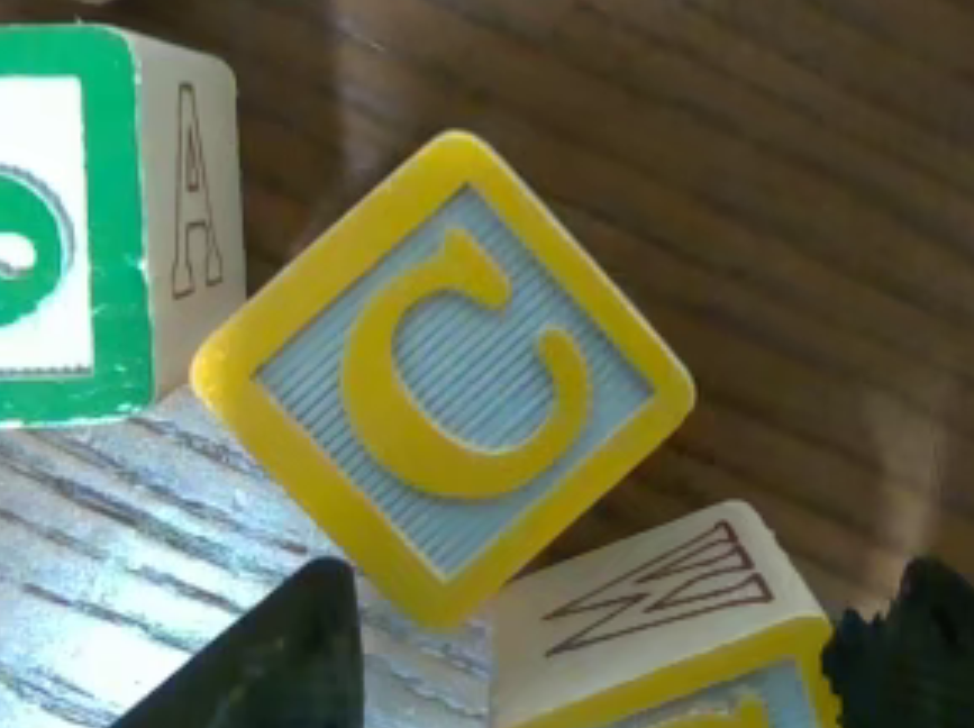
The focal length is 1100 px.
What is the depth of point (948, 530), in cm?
12.2
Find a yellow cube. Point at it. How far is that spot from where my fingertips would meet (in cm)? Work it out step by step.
Where the fingertips would meet: at (603, 624), depth: about 9.5 cm
Yellow cube: at (439, 375), depth: about 8.6 cm
Ahead = object depth - fingertip depth = 8.6 - 9.5 = -0.9 cm
Right of the fingertips: about -1.3 cm
Down from the fingertips: about -2.3 cm
Straight-line distance = sqrt(ahead^2 + right^2 + down^2) = sqrt((-0.9)^2 + (-1.3)^2 + (-2.3)^2) = 2.8 cm
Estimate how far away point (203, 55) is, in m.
0.101
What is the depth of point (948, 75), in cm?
11.9
